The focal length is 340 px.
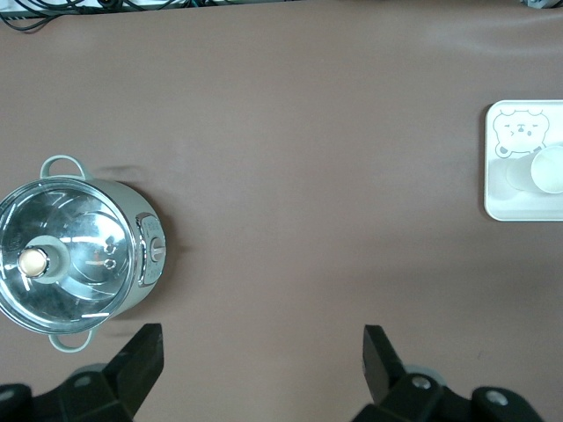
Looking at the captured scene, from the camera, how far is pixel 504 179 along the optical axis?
2.063ft

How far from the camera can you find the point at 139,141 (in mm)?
644

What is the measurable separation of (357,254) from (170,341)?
39.5cm

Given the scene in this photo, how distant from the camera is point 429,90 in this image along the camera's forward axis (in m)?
0.630

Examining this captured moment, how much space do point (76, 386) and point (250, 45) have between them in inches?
25.53

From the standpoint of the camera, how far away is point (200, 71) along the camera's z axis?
2.093 feet

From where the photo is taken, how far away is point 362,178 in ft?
2.089

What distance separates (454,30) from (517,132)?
22.3 centimetres

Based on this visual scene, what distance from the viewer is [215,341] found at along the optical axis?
0.650 m

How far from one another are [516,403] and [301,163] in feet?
1.858

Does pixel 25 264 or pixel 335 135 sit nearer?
pixel 25 264

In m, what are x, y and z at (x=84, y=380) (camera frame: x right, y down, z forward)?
(-0.062, 0.051, 0.105)

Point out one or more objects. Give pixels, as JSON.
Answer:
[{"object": "pot", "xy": [75, 255]}]

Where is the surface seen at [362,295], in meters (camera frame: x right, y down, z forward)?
(0.148, 0.153, 0.642)

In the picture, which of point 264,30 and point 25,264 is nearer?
point 25,264

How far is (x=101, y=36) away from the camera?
64.0 centimetres

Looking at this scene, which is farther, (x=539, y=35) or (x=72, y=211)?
(x=539, y=35)

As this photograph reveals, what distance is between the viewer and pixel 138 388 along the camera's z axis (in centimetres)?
12.7
